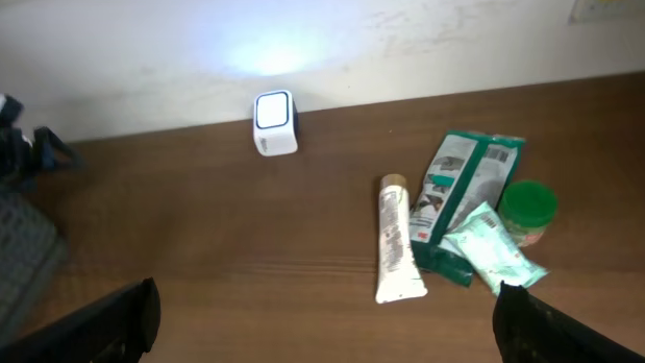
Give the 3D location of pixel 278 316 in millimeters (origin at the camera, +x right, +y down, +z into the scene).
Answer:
(-69, 211, 528)

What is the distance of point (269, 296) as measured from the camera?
1.808ft

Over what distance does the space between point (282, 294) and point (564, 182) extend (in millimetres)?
502

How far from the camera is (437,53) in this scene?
683 mm

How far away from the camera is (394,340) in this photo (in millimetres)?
472

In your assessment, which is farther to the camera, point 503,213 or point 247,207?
point 247,207

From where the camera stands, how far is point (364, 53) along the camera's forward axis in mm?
697

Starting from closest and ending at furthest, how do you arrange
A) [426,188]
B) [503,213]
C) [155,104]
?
[503,213] < [426,188] < [155,104]

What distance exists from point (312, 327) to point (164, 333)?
251mm

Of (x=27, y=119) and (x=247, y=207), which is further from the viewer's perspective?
(x=27, y=119)

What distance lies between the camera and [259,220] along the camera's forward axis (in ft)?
2.13

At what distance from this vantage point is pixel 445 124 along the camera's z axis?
702 millimetres

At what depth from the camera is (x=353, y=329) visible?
49.2 cm

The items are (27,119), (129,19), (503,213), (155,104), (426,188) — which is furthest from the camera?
(27,119)

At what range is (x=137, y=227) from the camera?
2.326 feet

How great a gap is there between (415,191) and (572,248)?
0.804 ft

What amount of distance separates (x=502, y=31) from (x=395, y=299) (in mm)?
533

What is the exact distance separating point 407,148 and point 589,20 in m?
0.39

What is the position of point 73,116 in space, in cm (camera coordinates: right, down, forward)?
(-67.8, -17.7, 90.1)

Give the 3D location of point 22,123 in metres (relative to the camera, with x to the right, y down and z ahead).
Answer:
(-0.853, -0.164, 0.939)

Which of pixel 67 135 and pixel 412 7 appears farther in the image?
pixel 67 135

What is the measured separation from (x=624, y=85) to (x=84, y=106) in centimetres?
123.6

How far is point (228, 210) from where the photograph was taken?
68.4 centimetres
